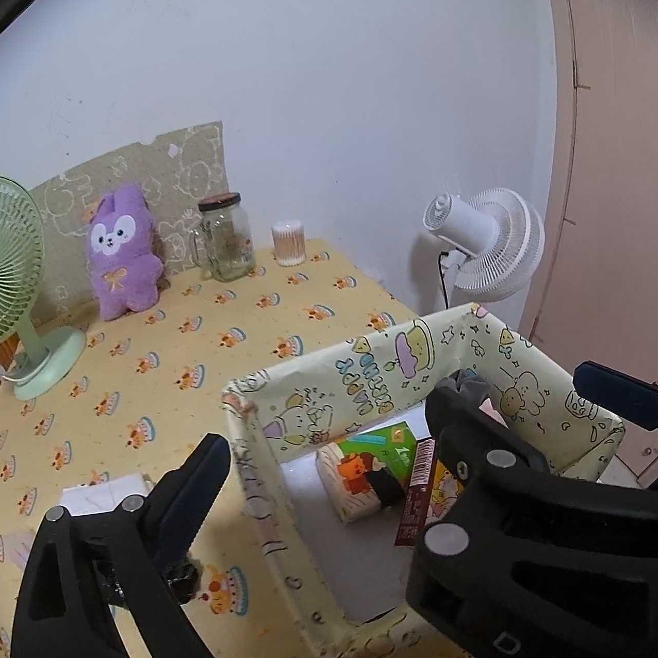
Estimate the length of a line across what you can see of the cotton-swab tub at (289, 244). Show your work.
Physical size ~ 5.5 cm
Opposite edges: (273, 246), (305, 242)
Size in the image = sqrt((305 - 273)**2 + (246 - 242)**2) = 32 px
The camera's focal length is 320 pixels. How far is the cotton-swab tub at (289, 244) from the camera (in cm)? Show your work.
Distance = focal length * physical size / size in the image = 320 * 5.5 / 32 = 55.0 cm
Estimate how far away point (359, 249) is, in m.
0.73
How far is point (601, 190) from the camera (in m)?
0.69
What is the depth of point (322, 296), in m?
0.45
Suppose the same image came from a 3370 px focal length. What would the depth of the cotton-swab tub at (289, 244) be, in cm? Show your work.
Distance = focal length * physical size / size in the image = 3370 * 5.5 / 32 = 579.2 cm
